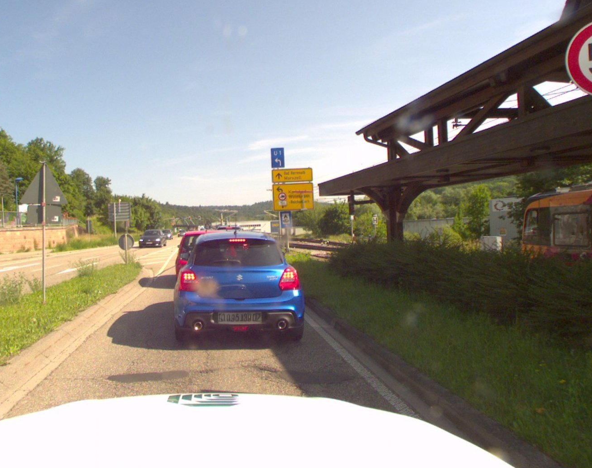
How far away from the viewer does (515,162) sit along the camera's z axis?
9441 millimetres

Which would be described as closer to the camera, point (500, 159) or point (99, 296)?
point (99, 296)

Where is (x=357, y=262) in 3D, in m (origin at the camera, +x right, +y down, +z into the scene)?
(1.29, 0.66, 10.95)

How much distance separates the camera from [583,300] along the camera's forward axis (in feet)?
17.7

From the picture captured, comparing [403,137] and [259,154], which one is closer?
[403,137]

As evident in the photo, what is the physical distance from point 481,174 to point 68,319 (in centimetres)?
1004

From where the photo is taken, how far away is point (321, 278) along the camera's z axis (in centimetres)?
1089

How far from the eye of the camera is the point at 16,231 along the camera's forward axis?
24993mm

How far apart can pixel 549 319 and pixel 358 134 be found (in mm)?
9420

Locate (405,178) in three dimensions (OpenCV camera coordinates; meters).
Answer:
(2.45, -1.33, 11.39)

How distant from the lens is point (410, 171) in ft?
32.7

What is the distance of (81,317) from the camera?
6.39m

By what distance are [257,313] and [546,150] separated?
5561mm

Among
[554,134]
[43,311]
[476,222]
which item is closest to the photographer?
[43,311]

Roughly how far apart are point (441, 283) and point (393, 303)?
2.64 ft

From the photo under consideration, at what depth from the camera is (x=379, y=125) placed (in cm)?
1337

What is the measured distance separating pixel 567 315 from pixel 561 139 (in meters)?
3.02

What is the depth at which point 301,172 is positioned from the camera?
20.0 m

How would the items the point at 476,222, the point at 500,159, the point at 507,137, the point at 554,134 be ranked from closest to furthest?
the point at 554,134, the point at 507,137, the point at 500,159, the point at 476,222

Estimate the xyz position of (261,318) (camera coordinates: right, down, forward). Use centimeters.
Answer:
(-49, 105, 557)

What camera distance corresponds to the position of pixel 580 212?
19.1 m

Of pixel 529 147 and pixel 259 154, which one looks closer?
pixel 529 147

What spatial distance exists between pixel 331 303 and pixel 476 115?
5.56 metres
